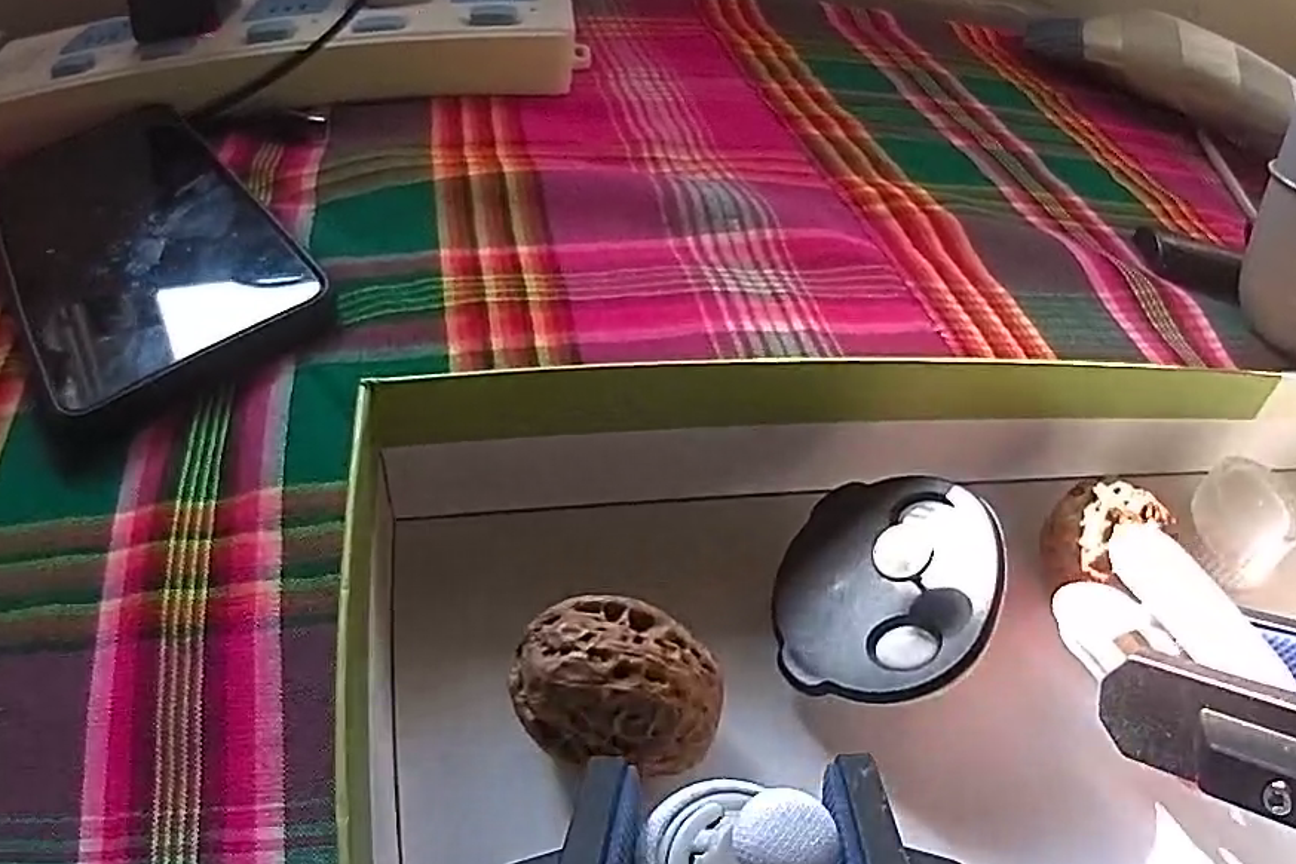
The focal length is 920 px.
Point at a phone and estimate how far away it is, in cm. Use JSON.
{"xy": [147, 275], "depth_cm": 19.1}
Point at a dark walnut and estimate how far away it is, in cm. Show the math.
Pixel: (609, 677)
Opposite edges: (510, 666), (722, 697)
Span in pixels = sqrt((722 - 510)**2 + (697 - 666)**2) = 214 px
Real span ~ 3.1 cm
Distance = focal length * real span / span in pixels = 920 * 3.1 / 214 = 13.3 cm
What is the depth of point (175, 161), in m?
0.226
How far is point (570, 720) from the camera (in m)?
0.125
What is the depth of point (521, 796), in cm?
13.8
